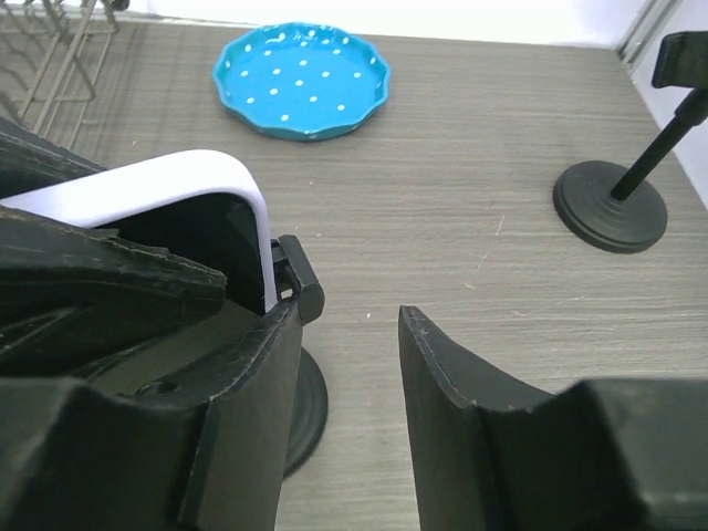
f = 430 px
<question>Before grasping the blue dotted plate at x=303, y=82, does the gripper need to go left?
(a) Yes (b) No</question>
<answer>a</answer>
